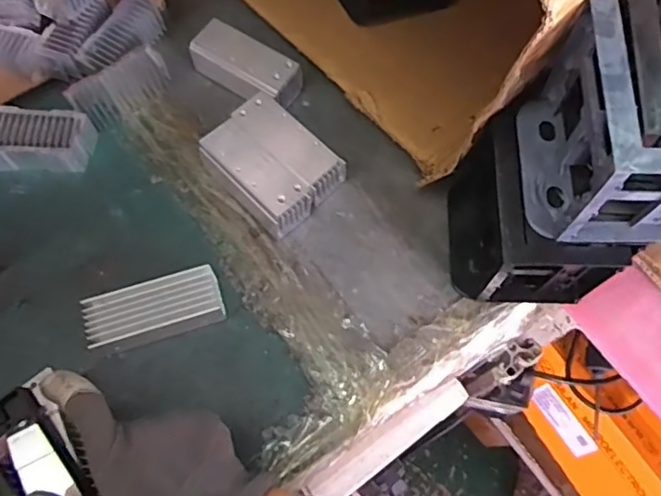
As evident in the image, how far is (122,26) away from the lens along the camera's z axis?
55.1 cm

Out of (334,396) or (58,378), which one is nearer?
(58,378)

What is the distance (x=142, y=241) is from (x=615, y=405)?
1.888ft

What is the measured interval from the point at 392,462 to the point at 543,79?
34.0cm

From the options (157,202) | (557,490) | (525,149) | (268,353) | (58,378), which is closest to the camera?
(58,378)

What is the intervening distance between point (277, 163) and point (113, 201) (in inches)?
5.97

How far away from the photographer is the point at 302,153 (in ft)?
1.59

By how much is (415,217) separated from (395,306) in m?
0.09

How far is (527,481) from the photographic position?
110.6 cm

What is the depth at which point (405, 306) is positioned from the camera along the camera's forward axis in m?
0.47

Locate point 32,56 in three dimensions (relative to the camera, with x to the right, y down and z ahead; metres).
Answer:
(-0.271, -0.174, 0.526)

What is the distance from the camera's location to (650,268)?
479 mm

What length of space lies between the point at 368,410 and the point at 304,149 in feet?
0.73

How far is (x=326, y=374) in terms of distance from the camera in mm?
453

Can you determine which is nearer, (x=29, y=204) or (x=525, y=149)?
(x=525, y=149)

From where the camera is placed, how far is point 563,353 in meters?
0.70

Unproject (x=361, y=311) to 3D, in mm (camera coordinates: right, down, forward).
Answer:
(26, 53, 474)

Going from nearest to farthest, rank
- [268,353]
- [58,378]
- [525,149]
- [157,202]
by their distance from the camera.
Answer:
[58,378], [525,149], [268,353], [157,202]

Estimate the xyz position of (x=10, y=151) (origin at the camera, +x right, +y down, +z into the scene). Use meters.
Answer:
(-0.275, -0.083, 0.499)

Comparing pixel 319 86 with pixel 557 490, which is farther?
pixel 557 490

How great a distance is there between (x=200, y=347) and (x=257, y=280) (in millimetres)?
72

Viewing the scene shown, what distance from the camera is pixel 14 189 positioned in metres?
0.53

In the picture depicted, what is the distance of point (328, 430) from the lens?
43.7cm
